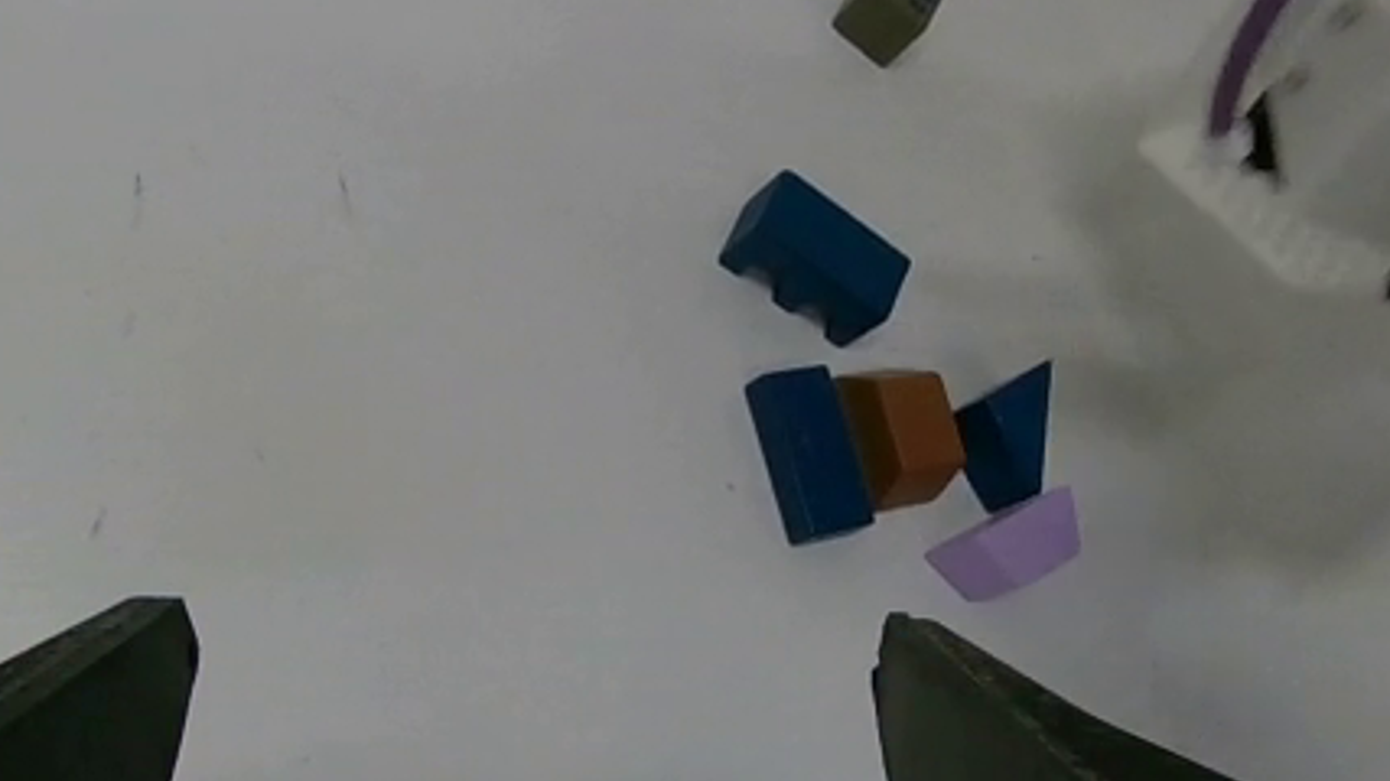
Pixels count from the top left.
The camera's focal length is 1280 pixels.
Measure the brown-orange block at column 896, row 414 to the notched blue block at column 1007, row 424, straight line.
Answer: approx 4.6 cm
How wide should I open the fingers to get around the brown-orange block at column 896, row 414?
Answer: Approximately 3.5 cm.
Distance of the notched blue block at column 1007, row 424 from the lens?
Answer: About 46.4 cm from the camera.
